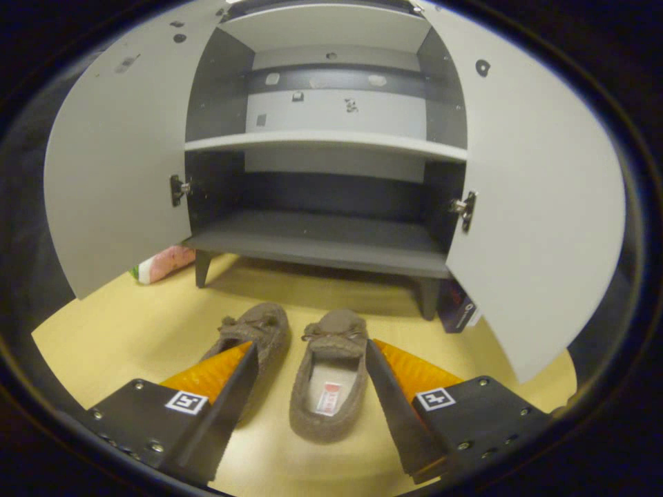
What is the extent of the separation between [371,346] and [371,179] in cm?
51.3

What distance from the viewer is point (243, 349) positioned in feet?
0.429

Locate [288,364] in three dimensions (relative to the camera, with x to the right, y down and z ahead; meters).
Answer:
(-0.056, 0.182, 0.264)

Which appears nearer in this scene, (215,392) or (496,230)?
(215,392)

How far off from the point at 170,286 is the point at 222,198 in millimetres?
269

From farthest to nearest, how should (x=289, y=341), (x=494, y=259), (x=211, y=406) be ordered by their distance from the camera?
1. (x=289, y=341)
2. (x=494, y=259)
3. (x=211, y=406)

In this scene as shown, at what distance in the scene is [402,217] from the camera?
0.592 meters

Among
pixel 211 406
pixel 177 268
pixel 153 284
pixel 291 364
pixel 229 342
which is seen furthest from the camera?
pixel 177 268

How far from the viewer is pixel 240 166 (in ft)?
1.767

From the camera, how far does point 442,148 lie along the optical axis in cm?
25.1

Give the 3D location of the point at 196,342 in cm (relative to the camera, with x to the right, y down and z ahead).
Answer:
(-21.0, 17.0, 27.2)

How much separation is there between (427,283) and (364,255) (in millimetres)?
132

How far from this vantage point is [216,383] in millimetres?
82

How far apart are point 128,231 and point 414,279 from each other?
0.584m

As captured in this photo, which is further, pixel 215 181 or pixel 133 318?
pixel 215 181

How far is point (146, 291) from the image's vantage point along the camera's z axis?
0.364 metres

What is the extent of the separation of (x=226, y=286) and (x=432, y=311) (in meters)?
0.425

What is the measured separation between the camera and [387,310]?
400 millimetres

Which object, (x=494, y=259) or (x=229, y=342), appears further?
(x=229, y=342)

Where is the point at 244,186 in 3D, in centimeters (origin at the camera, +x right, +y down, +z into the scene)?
(-24.7, -20.8, 58.2)

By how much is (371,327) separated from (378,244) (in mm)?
166

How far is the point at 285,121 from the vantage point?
0.523 m

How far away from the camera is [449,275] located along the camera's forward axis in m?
0.307
